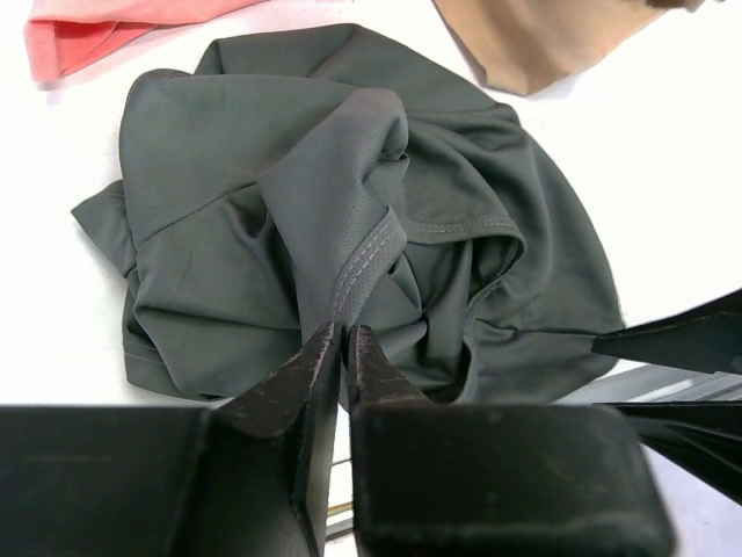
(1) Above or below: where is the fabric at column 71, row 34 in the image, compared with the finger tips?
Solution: In the image, the fabric at column 71, row 34 is above the finger tips.
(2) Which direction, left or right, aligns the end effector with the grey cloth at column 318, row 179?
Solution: Left!
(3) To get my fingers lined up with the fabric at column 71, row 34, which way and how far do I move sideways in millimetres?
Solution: 155mm to the left, roughly.
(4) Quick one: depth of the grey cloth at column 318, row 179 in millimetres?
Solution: I'd estimate 175mm.
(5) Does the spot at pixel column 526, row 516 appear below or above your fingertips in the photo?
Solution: The spot at pixel column 526, row 516 appears below the fingertips in the photo.
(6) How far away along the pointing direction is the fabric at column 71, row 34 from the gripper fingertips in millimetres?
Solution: 178mm.
